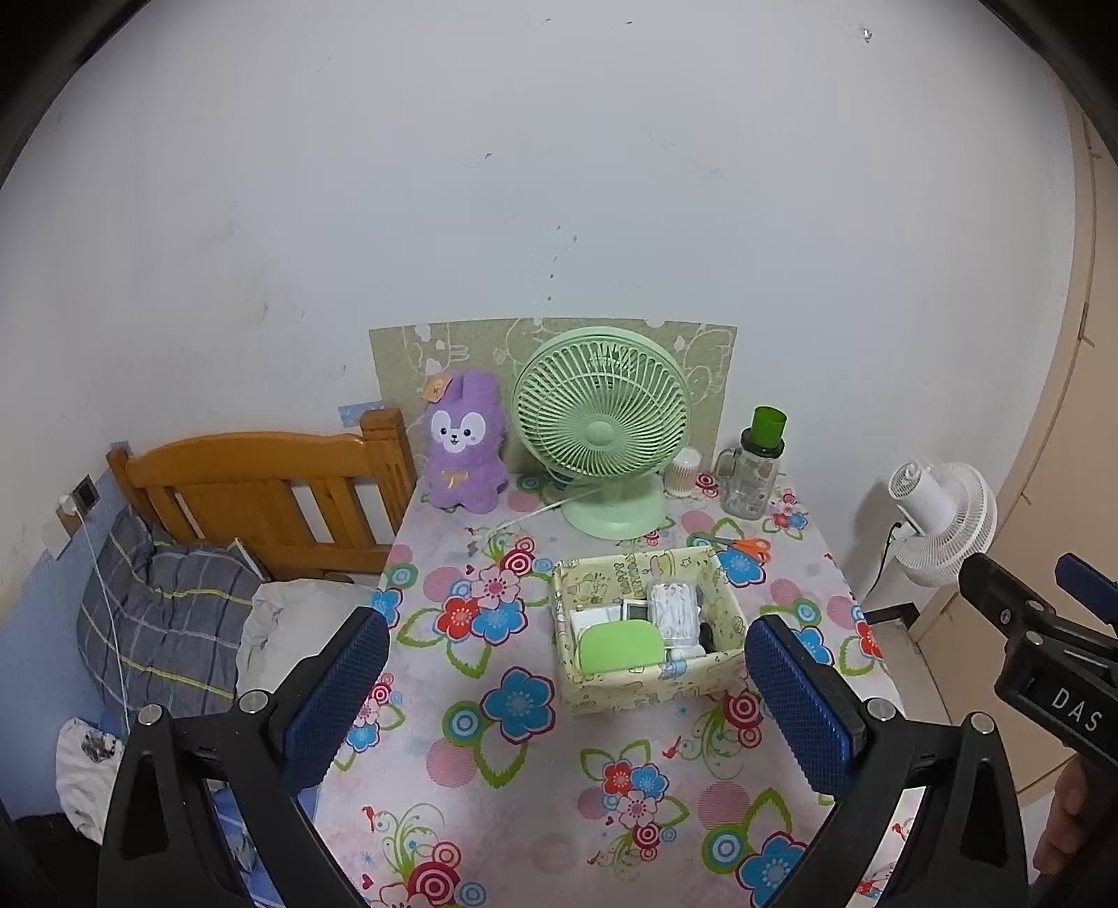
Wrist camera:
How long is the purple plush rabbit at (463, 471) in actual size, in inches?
Around 8.5 inches, longest side.

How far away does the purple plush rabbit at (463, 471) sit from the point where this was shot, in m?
Roughly 0.657 meters from the viewpoint.

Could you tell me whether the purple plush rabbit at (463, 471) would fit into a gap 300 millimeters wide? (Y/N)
Y

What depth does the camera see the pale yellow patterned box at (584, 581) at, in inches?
The pale yellow patterned box at (584, 581) sits about 19.8 inches away.

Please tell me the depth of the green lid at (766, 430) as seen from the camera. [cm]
58.6 centimeters, roughly.

